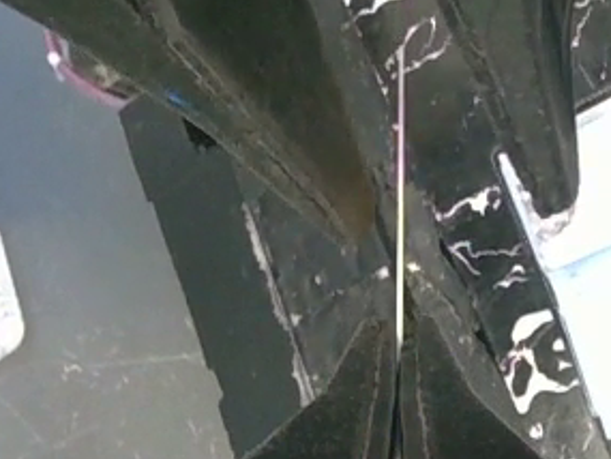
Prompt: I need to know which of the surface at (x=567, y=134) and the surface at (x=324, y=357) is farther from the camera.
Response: the surface at (x=324, y=357)

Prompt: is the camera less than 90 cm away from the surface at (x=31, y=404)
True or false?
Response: true

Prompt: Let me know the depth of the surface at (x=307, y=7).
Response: about 16.2 cm

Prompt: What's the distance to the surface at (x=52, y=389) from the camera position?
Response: about 57.1 cm

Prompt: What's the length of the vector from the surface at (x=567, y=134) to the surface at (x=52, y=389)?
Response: about 48.3 cm

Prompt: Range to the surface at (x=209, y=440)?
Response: about 50.4 cm

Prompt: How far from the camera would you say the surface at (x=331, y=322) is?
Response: about 47.8 cm

